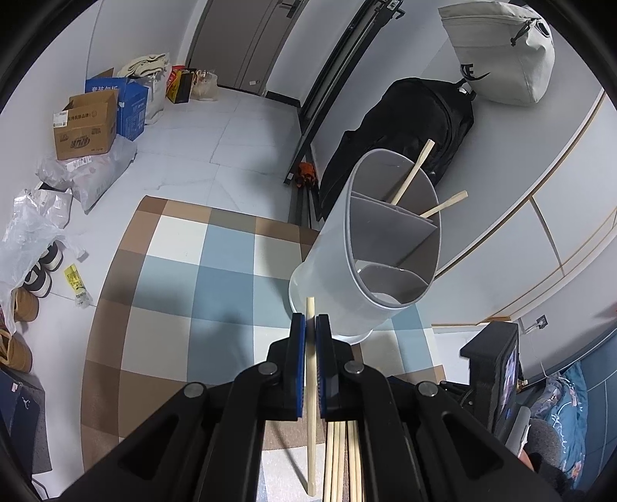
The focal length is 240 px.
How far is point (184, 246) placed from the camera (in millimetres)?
241

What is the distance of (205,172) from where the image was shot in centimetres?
93.3

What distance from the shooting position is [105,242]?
56.1 centimetres

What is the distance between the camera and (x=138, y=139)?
86.2cm

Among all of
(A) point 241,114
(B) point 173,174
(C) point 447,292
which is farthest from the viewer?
(A) point 241,114

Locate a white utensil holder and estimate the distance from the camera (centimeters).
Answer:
[370, 247], 21.8 centimeters

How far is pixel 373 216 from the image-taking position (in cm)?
18.8

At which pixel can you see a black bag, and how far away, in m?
(408,128), 0.368 m

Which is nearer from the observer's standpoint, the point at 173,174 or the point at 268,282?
the point at 268,282

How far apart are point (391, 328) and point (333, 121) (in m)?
1.16

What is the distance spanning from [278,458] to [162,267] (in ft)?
0.71

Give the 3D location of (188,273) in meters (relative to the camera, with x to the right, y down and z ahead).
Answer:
(-0.125, 0.010, 0.226)

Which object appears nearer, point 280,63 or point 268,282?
point 268,282

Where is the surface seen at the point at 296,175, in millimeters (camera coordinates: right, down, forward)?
(-53, -424, 1085)

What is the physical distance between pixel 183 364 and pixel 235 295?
0.297 ft

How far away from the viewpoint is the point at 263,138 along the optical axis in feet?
4.31

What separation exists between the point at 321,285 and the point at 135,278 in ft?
0.61

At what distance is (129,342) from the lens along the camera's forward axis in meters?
0.16

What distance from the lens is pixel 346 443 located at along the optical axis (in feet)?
0.62

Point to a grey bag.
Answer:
[501, 50]
